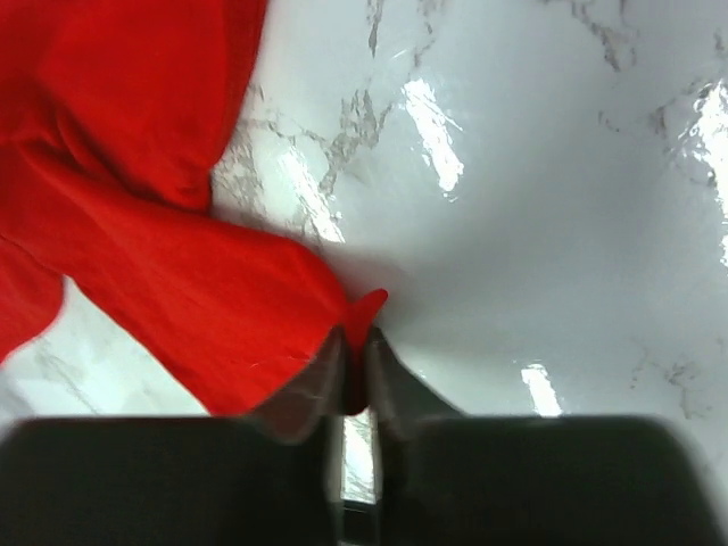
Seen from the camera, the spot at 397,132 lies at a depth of 11.3 centimetres.
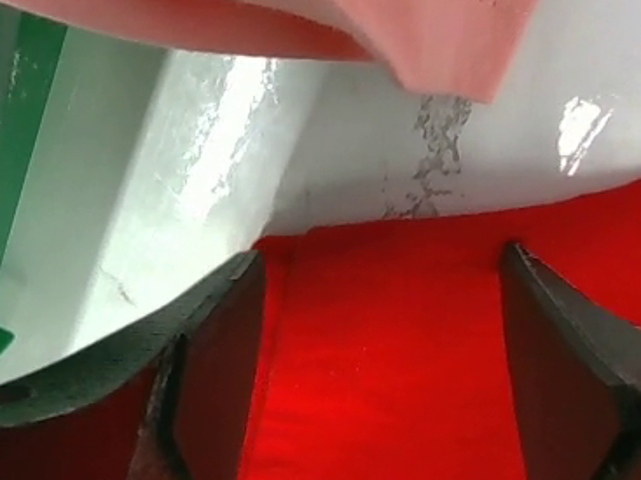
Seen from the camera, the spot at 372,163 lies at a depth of 15.0 centimetres.
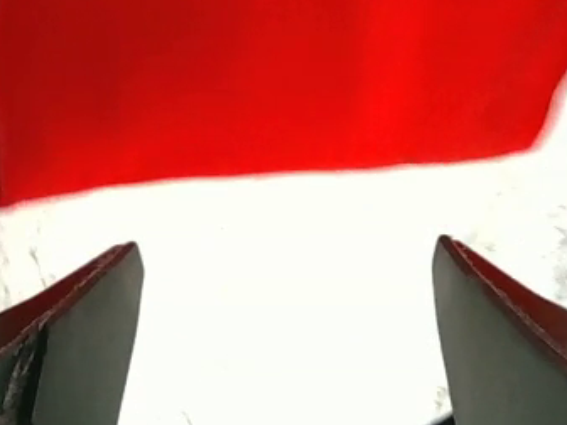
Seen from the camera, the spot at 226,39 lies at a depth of 19.0 centimetres.
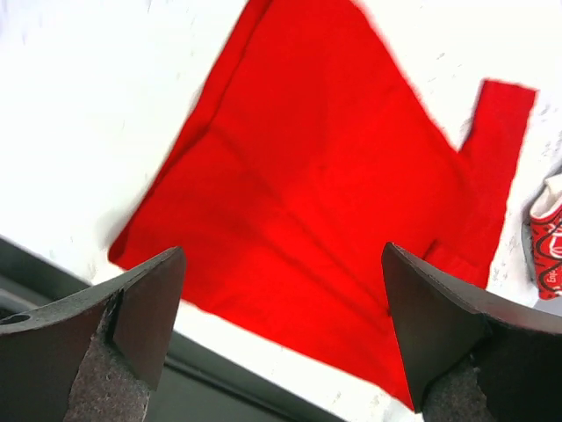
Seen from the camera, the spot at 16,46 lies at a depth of 21.6 centimetres.
